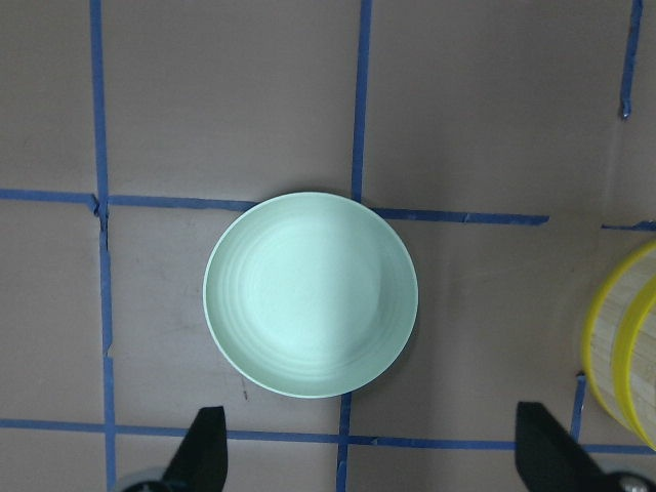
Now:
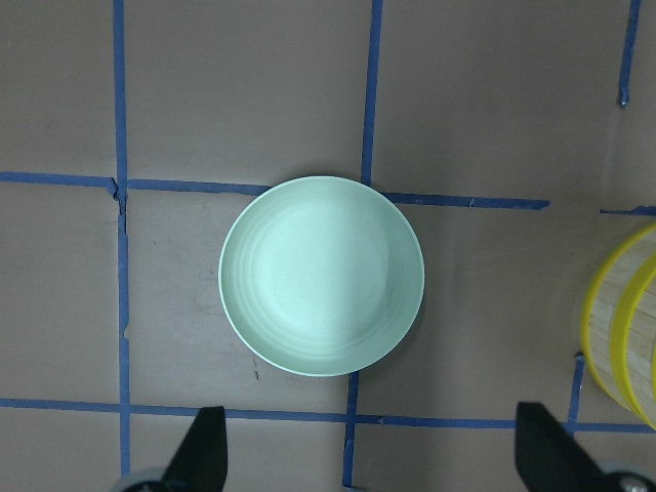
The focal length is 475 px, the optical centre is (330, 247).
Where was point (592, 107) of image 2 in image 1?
[594, 117]
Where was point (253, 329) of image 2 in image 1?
[240, 349]
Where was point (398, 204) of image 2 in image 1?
[390, 220]
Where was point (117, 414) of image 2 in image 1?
[102, 434]
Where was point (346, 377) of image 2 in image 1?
[338, 398]
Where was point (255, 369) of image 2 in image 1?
[244, 389]
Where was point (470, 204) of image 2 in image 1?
[466, 220]
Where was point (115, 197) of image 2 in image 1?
[96, 213]
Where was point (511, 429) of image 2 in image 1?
[511, 451]
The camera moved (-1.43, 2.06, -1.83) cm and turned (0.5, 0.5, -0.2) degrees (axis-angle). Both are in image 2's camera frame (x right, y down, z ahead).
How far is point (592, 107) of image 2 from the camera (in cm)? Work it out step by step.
Match in image 1: (594, 117)
Lens distortion: small
With the camera's turn undone = (594, 117) rotated by (-0.5, -0.5, 0.2) degrees = (588, 123)
Disparity in y = 123 - 107 = 16 px
Pixels from centre = 123 - 247 = -124 px
Depth = (focal length * move down - pixels from centre * move ahead) / disparity = (475 * 2.06 - (-124) * (-1.83)) / 16 = (978.5 - 226.92) / 16 = 751.58 / 16 = 47.0 cm
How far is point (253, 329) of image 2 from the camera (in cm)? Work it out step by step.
Match in image 1: (240, 349)
Lens distortion: small
With the camera's turn undone = (240, 349) rotated by (-0.5, -0.5, 0.2) degrees = (235, 353)
Disparity in y = 353 - 329 = 24 px
Pixels from centre = 353 - 247 = 106 px
Depth = (focal length * move down - pixels from centre * move ahead) / disparity = (475 * 2.06 - 106 * (-1.83)) / 24 = (978.5 - (-193.98)) / 24 = 1172.48 / 24 = 48.9 cm
